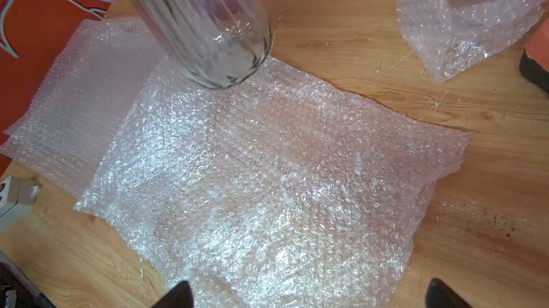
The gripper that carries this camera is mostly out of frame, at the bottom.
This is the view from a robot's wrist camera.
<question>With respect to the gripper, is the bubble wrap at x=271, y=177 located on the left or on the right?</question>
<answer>Left</answer>
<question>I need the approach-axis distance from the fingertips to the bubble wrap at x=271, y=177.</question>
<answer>19.2 centimeters</answer>
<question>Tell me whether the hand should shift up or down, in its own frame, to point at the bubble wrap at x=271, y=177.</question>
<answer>Down</answer>
